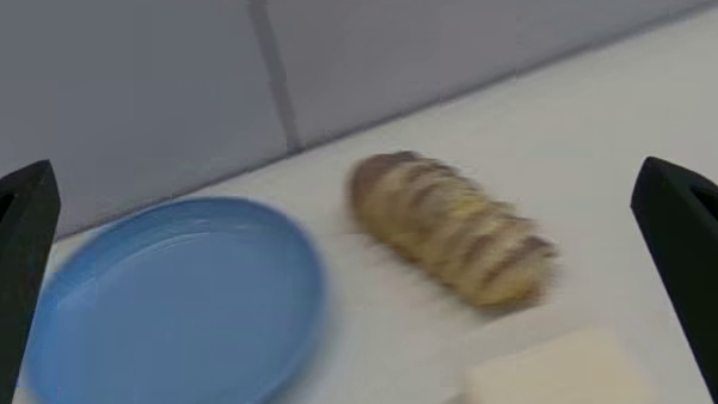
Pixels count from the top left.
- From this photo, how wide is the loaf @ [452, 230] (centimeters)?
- Roughly 6.5 cm
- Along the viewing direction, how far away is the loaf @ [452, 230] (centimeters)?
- Roughly 47.0 cm
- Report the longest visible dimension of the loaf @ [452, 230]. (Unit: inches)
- Roughly 6.0 in
